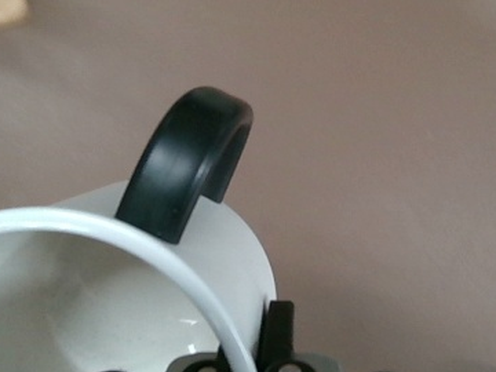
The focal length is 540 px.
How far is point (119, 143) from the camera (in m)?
0.463
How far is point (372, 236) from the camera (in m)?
0.495
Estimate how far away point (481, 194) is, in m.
0.518
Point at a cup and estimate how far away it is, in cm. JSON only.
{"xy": [19, 302], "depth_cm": 17.0}
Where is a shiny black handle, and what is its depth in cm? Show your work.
Location: (190, 156)
Edges: (154, 234), (222, 93)
Size in pixels = sqrt((222 - 154)**2 + (234 - 93)**2) = 157 px
Real size ~ 3.9 cm
Depth = focal length * real size / size in pixels = 540 * 3.9 / 157 = 13.4 cm
